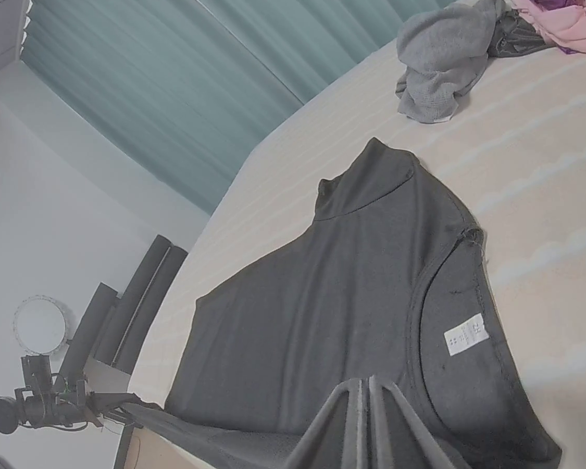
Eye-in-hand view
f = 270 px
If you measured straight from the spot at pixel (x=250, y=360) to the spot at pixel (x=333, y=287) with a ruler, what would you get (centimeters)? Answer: 15.9 centimeters
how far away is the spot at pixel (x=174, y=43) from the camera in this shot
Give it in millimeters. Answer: 1504 millimeters
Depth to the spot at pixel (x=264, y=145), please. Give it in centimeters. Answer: 139.9 centimeters
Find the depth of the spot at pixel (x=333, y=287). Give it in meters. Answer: 0.299 meters
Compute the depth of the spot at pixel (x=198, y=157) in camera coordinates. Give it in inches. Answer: 86.8 inches
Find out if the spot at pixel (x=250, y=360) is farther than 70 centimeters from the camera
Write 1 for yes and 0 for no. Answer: 0
